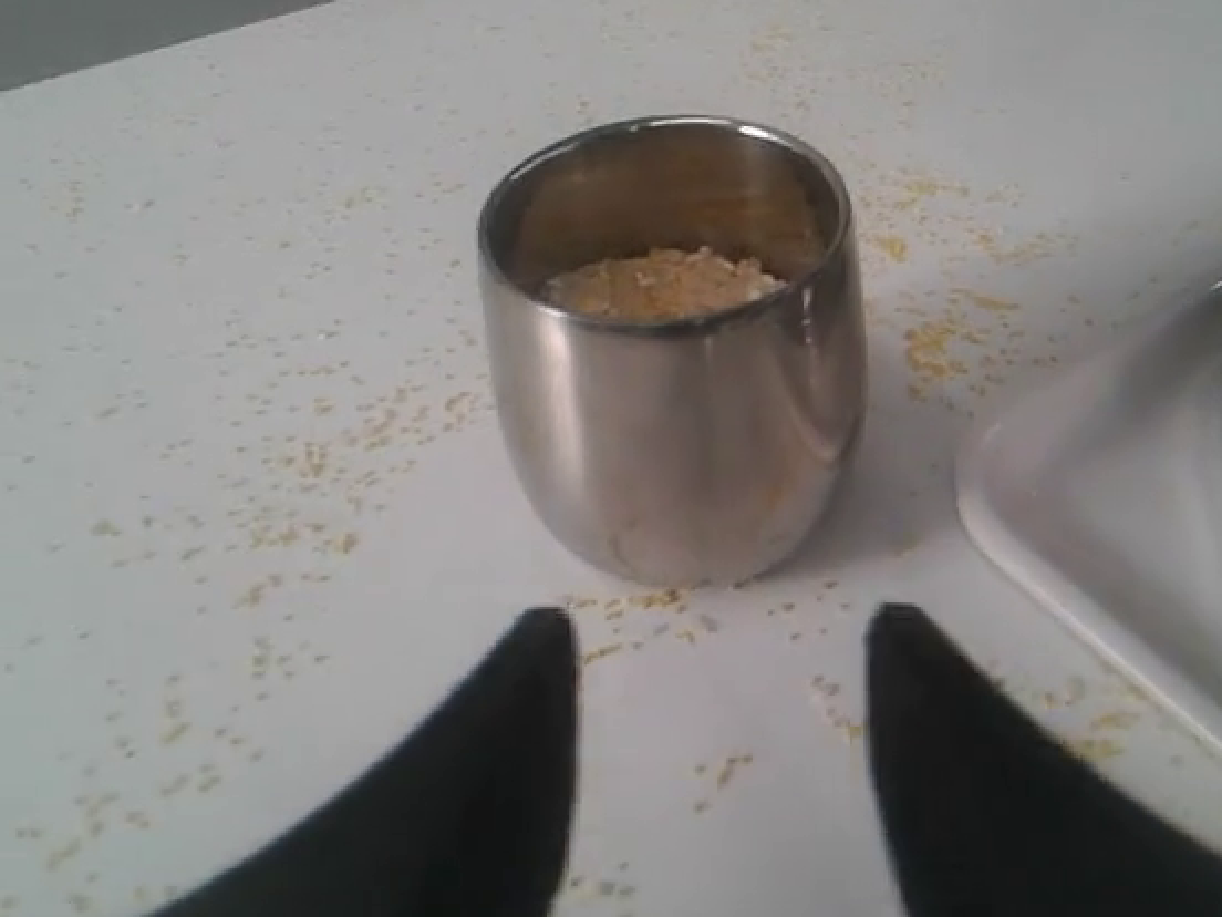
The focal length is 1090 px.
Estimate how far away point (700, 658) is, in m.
0.214
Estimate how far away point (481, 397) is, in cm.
27.5
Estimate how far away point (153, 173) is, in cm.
36.5
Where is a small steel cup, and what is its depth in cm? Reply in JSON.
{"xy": [680, 452], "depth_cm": 18.9}
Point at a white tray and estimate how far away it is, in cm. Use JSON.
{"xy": [1103, 486], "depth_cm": 23.6}
